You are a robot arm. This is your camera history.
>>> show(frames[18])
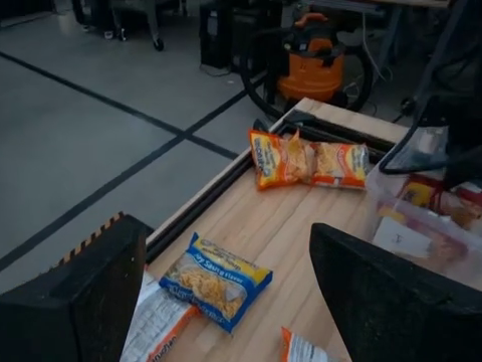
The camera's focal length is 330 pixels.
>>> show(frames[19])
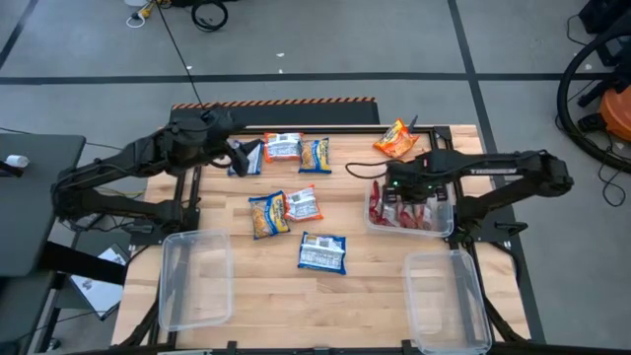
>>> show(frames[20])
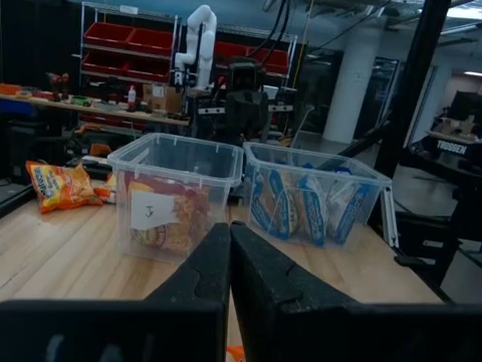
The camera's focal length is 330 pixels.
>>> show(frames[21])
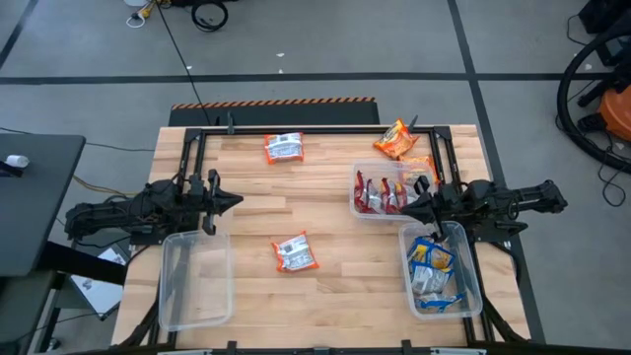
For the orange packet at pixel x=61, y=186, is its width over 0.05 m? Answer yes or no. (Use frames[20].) Yes.
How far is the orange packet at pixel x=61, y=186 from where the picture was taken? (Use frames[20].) 0.629 m.
